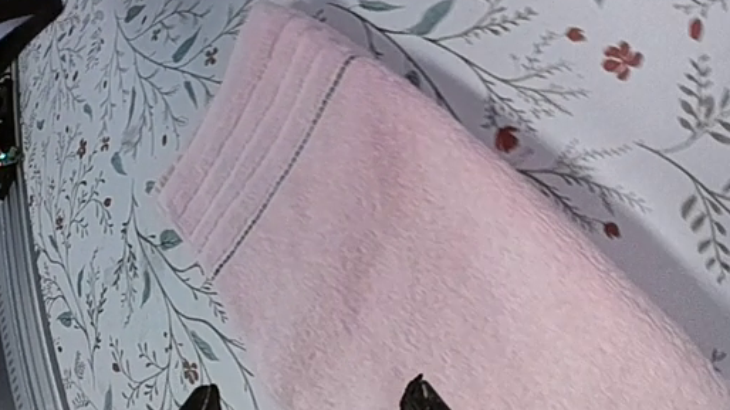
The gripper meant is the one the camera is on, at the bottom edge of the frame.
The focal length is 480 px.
From the wrist camera view, is the pink towel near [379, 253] on the gripper's left side? (yes/no) No.
Give me the depth of the pink towel. Around 19.9 centimeters.
